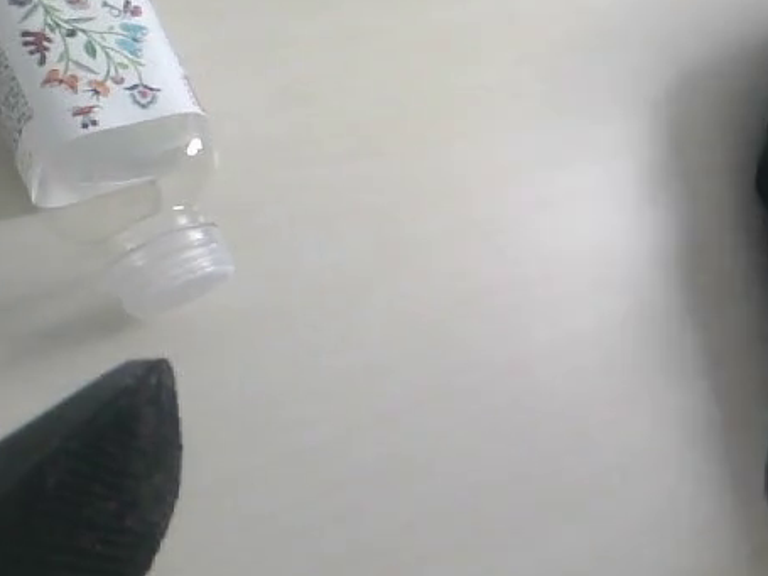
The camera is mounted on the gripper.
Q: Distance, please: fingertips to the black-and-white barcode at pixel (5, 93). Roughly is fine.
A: 24 cm
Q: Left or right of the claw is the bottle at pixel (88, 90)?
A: left
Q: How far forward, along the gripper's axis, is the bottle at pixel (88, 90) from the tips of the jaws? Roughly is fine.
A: 17 cm
